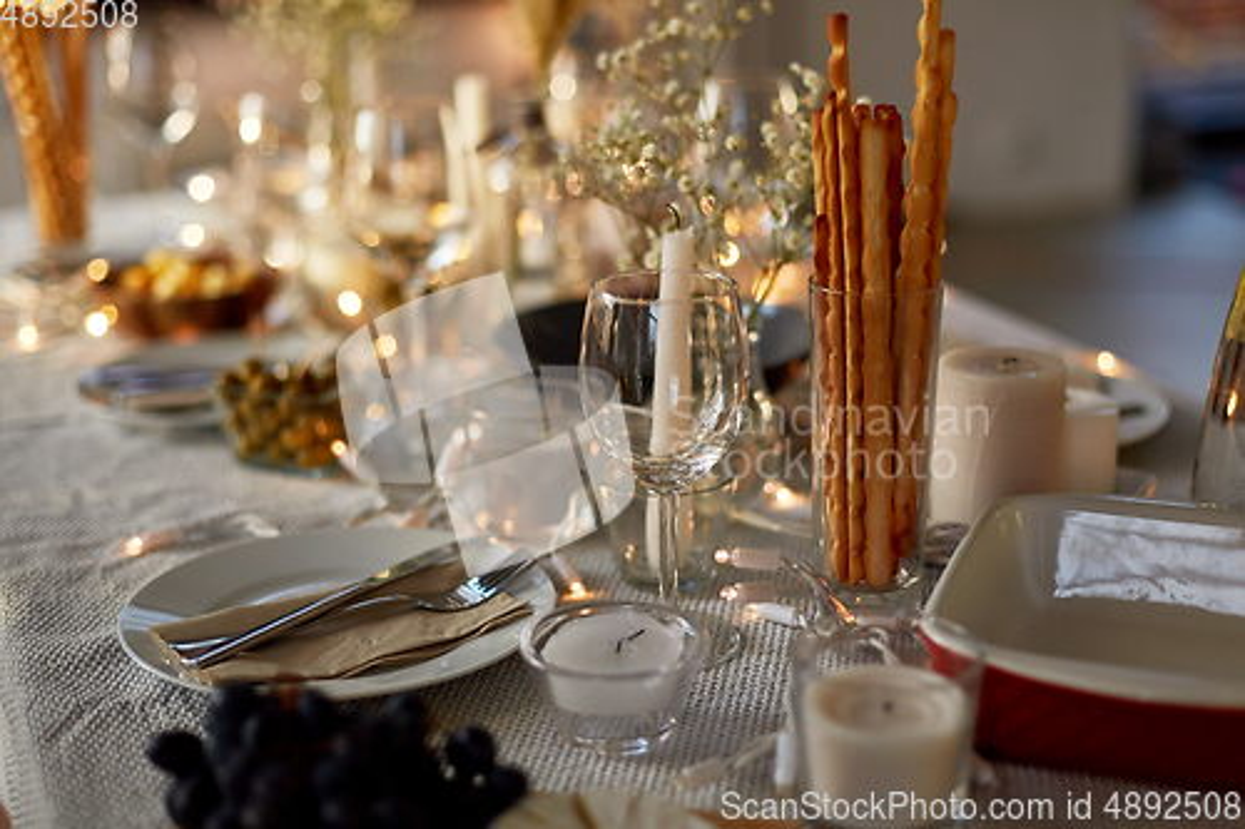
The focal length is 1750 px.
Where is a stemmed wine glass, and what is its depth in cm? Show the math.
Location: (676, 402)
Opposite edges: (651, 272), (710, 660)
Size in pixels = sqrt((710 - 651)^2 + (660 - 272)^2) = 392 px
True size ≈ 18.4 cm
Depth = focal length * true size / size in pixels = 1750 * 18.4 / 392 = 82.1 cm
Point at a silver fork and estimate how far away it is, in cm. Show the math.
Location: (399, 603)
Opposite edges: (178, 655), (534, 563)
Size in pixels = sqrt((534 - 178)^2 + (655 - 563)^2) = 368 px
True size ≈ 18.5 cm
Depth = focal length * true size / size in pixels = 1750 * 18.5 / 368 = 88.0 cm
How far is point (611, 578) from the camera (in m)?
0.960
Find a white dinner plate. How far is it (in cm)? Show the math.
Location: (312, 573)
Opposite edges: (138, 593), (551, 608)
Size in pixels = sqrt((551 - 138)^2 + (608 - 593)^2) = 413 px
True size ≈ 22.1 cm
Depth = focal length * true size / size in pixels = 1750 * 22.1 / 413 = 93.6 cm
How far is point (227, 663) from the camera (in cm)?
81.9
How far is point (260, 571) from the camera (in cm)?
94.3
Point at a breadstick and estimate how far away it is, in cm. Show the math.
Location: (850, 322)
Opposite edges: (845, 43), (855, 581)
Size in pixels = sqrt((855 - 845)^2 + (581 - 43)^2) = 538 px
True size ≈ 24.8 cm
Depth = focal length * true size / size in pixels = 1750 * 24.8 / 538 = 80.7 cm
